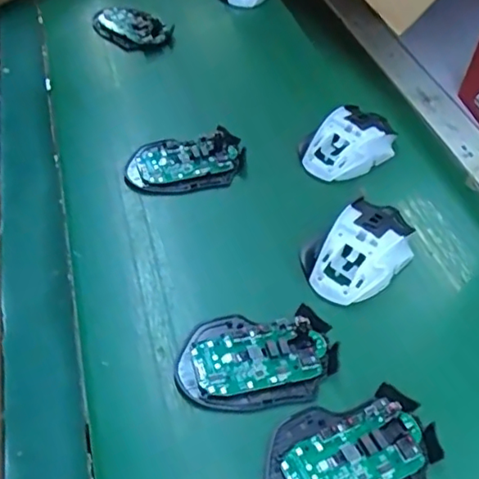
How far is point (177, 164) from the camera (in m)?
0.538
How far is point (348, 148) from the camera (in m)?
0.551
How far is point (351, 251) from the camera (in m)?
0.457
